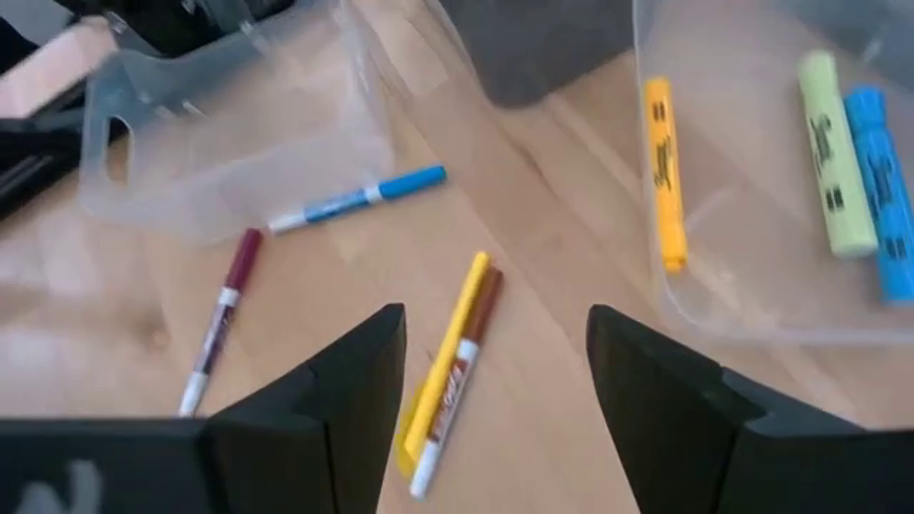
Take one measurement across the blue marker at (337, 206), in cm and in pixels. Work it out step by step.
Physical span ≈ 13.6 cm
Edges: (270, 228), (445, 173)
Span in the image = √((445 − 270)² + (228 − 173)²) = 183 px
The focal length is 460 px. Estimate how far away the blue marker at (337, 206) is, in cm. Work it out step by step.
Depth = focal length × physical span ÷ span in the image = 460 × 13.6 ÷ 183 = 34.2 cm
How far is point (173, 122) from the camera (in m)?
0.387
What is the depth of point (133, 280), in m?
0.366
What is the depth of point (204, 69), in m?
0.379
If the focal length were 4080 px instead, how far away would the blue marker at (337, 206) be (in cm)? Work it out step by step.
Depth = focal length × physical span ÷ span in the image = 4080 × 13.6 ÷ 183 = 303.2 cm
